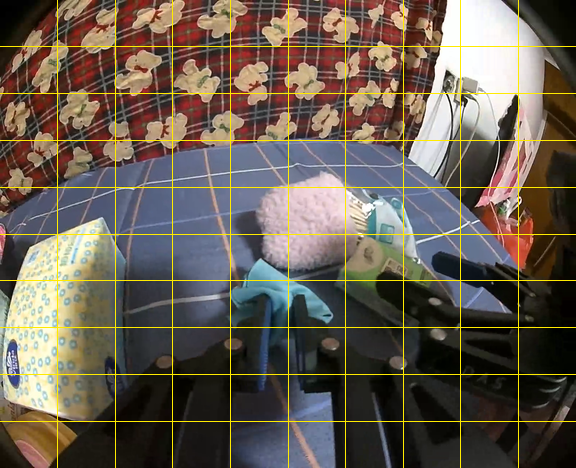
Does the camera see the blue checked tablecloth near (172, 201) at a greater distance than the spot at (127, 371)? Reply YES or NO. YES
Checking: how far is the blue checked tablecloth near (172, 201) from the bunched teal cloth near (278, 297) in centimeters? 17.5 cm
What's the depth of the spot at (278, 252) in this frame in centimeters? 15.3 cm
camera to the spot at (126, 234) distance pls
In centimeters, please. 17.4 cm
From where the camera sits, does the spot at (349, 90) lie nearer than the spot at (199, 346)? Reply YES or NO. NO
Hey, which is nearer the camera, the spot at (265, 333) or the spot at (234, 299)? The spot at (265, 333)
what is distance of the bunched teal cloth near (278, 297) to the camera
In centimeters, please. 11.3 cm
